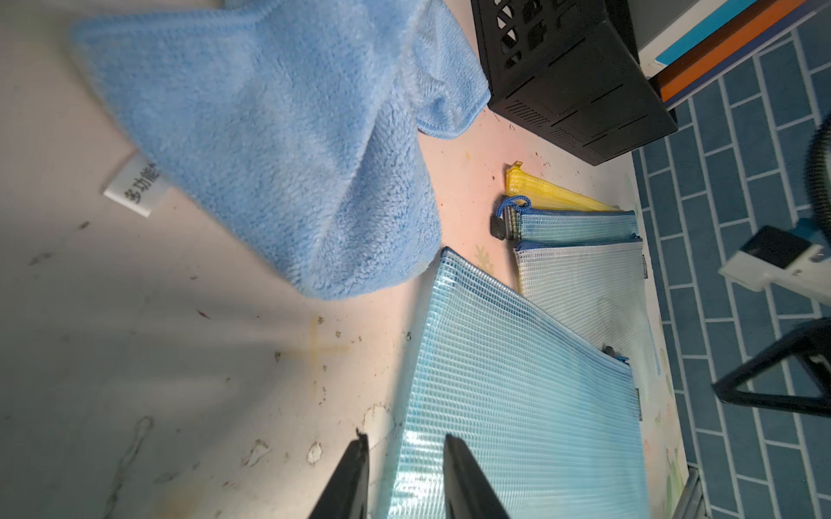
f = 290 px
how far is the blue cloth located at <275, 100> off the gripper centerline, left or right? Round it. Best guess: 5 centimetres to the left.
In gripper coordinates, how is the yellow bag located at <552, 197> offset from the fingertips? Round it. Move 15 centimetres to the right, 2 centimetres up and 23 centimetres forward.
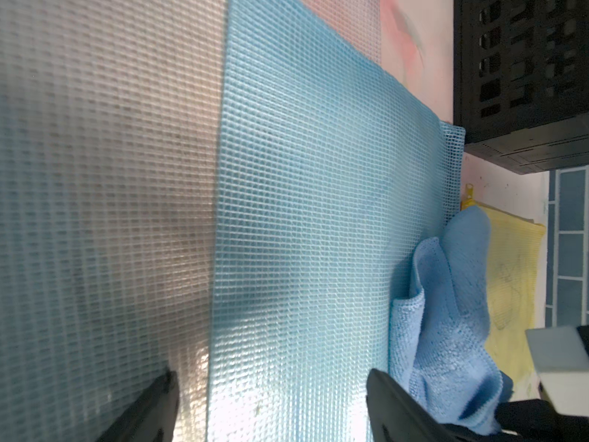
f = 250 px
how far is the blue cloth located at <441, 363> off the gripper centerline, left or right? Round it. Best guess: 12 centimetres to the right.
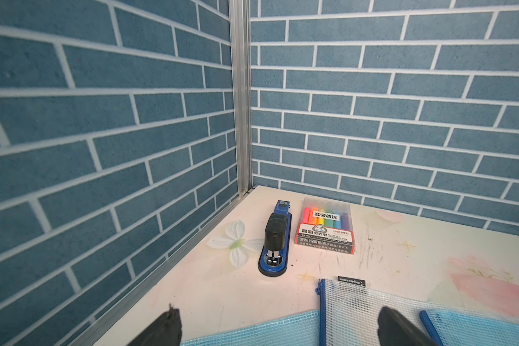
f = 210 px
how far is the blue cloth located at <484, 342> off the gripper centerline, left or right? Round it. Best guess: 22 centimetres to the right.
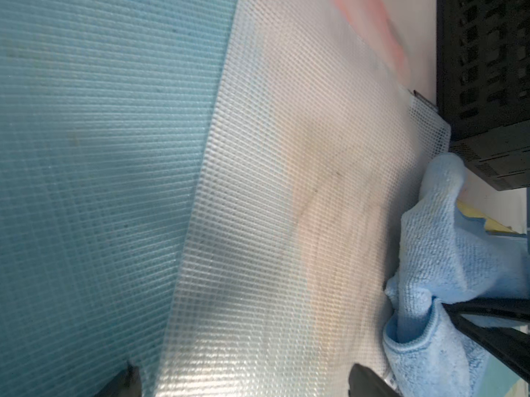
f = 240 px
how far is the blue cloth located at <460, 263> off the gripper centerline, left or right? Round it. Best guess: 15 centimetres to the right.
